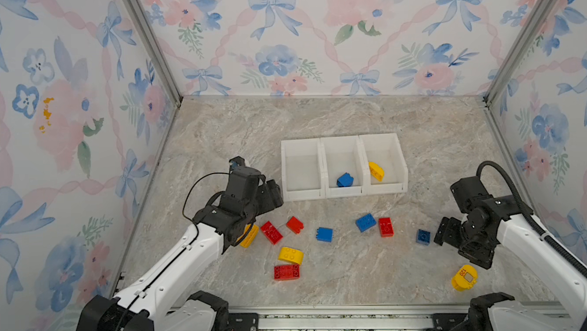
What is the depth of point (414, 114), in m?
1.186
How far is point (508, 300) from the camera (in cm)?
65.7
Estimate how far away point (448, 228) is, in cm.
76.0
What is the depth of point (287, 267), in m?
0.837
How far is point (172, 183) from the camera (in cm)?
100.5
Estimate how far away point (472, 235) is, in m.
0.677
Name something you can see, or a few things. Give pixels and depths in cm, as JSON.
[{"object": "dark blue lego brick", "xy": [423, 237], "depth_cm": 88.3}, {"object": "yellow printed lego piece", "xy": [466, 276], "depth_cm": 80.6}, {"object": "long red lego brick", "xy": [272, 233], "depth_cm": 88.6}, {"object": "small red lego brick", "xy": [293, 223], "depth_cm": 92.1}, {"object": "red lego brick", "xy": [280, 271], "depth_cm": 83.2}, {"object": "red lego brick", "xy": [385, 223], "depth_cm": 91.2}]
